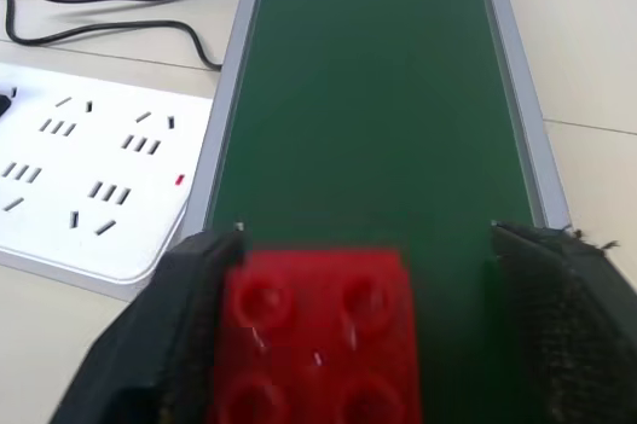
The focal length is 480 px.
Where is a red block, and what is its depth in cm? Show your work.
Pixel: (319, 367)
Opposite edges: (215, 365), (417, 365)
Span in pixels = 417 - 215 = 202 px
Real span ≈ 3.3 cm
Distance from the camera = focal length × real span / span in pixels = 480 × 3.3 / 202 = 7.8 cm
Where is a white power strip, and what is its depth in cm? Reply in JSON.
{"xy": [64, 167], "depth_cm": 19.4}
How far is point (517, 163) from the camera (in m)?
0.129
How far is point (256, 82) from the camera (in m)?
0.157
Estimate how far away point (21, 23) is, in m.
0.298
